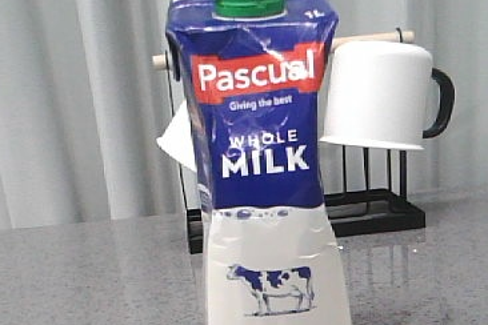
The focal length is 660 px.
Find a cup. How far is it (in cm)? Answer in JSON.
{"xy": [380, 77], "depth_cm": 54.1}
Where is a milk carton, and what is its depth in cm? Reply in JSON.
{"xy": [250, 41], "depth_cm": 26.8}
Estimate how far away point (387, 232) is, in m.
0.619
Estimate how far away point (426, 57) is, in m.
0.550
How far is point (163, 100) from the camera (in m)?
0.729
